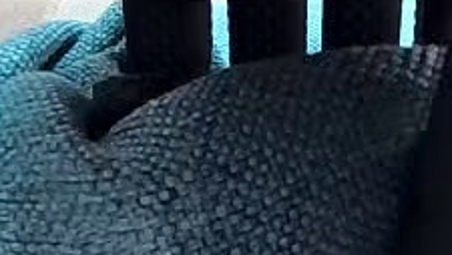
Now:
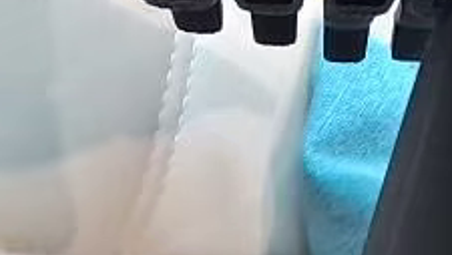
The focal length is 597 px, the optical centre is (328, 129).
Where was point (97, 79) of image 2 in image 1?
out of view
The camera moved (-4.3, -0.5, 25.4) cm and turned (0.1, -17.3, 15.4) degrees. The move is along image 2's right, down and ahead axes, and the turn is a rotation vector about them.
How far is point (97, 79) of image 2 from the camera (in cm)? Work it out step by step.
Match in image 1: out of view, so can't triangulate
Estimated depth ~ 18.3 cm
